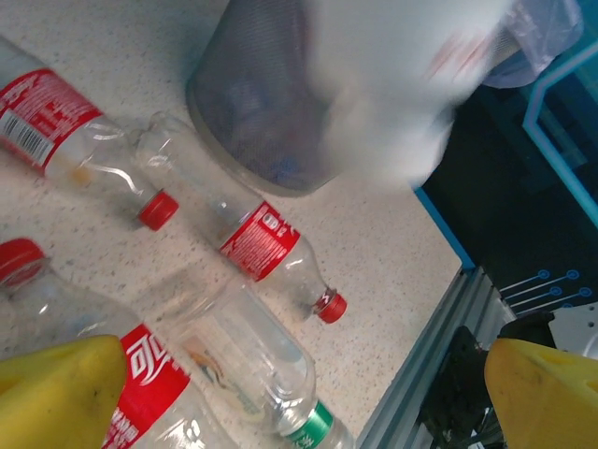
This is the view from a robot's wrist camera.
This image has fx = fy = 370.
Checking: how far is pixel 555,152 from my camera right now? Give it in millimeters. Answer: 602 millimeters.
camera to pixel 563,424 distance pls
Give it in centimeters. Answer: 6.7 centimeters.
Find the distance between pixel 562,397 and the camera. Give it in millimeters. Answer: 67 millimeters.
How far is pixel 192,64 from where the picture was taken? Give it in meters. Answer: 0.450 meters.
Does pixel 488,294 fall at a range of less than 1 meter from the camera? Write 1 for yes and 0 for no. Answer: 1
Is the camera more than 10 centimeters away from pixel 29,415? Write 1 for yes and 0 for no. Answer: 0
